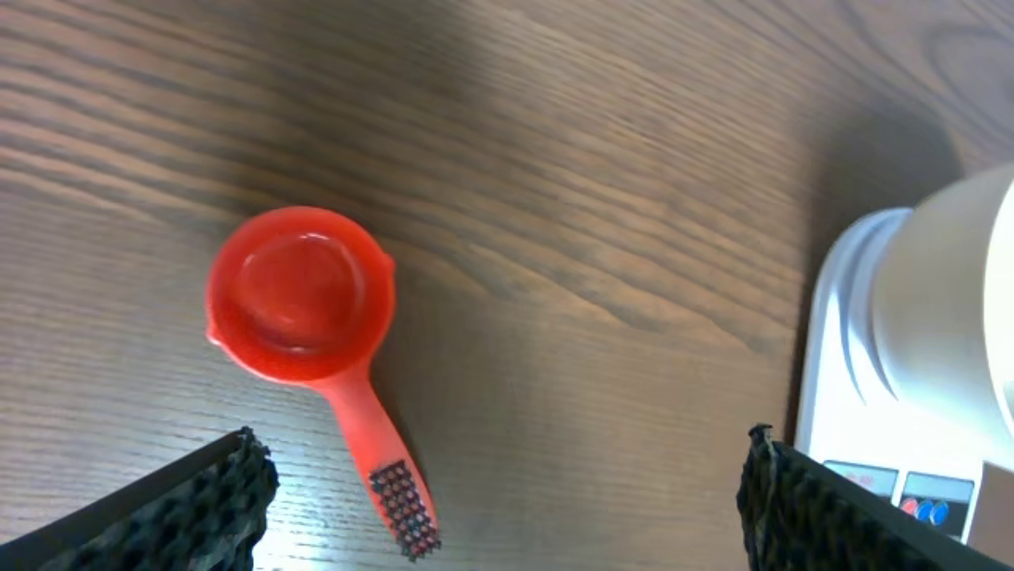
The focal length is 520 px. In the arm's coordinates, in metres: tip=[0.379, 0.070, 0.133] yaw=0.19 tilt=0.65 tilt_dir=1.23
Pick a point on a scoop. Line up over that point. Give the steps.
Scoop: at (301, 283)
Where the gripper would land: (392, 390)
Offset right in the picture ≈ -0.039 m
Offset up in the picture ≈ 0.045 m
Picture right, in the arm's axes = (cos(yaw), sin(yaw)) = (cos(0.19), sin(0.19)) = (0.982, 0.189)
Picture up, in the arm's axes = (-sin(yaw), cos(yaw)) = (-0.189, 0.982)
Move = offset right · picture right + offset up · picture up = -0.039 · (0.982, 0.189) + 0.045 · (-0.189, 0.982) = (-0.047, 0.037) m
Target = tip + move = (0.379, 0.070) + (-0.047, 0.037) = (0.332, 0.107) m
Distance to move = √((-0.047)² + 0.037²) = 0.060 m
Lined up to begin with (within 0.02 m)? 0.060 ≥ 0.02, so no
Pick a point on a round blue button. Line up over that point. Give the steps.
Round blue button: at (941, 508)
Where the gripper would land: (392, 390)
Offset right in the picture ≈ 0.341 m
Offset up in the picture ≈ -0.084 m
Picture right, in the arm's axes = (cos(yaw), sin(yaw)) = (cos(0.19), sin(0.19)) = (0.982, 0.189)
Picture up, in the arm's axes = (-sin(yaw), cos(yaw)) = (-0.189, 0.982)
Move = offset right · picture right + offset up · picture up = 0.341 · (0.982, 0.189) + (-0.084) · (-0.189, 0.982) = (0.351, -0.018) m
Target = tip + move = (0.379, 0.070) + (0.351, -0.018) = (0.730, 0.052) m
Distance to move = √(0.351² + (-0.018)²) = 0.351 m
Lined up to begin with (within 0.02 m)? 0.351 ≥ 0.02, so no
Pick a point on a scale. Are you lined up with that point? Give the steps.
Scale: at (889, 444)
Where the gripper would land: (392, 390)
Offset right in the picture ≈ 0.290 m
Offset up in the picture ≈ -0.039 m
Picture right, in the arm's axes = (cos(yaw), sin(yaw)) = (cos(0.19), sin(0.19)) = (0.982, 0.189)
Picture up, in the arm's axes = (-sin(yaw), cos(yaw)) = (-0.189, 0.982)
Move = offset right · picture right + offset up · picture up = 0.290 · (0.982, 0.189) + (-0.039) · (-0.189, 0.982) = (0.292, 0.017) m
Target = tip + move = (0.379, 0.070) + (0.292, 0.017) = (0.671, 0.087) m
Distance to move = √(0.292² + 0.017²) = 0.292 m
Lined up (within 0.02 m)? 0.292 ≥ 0.02, so no
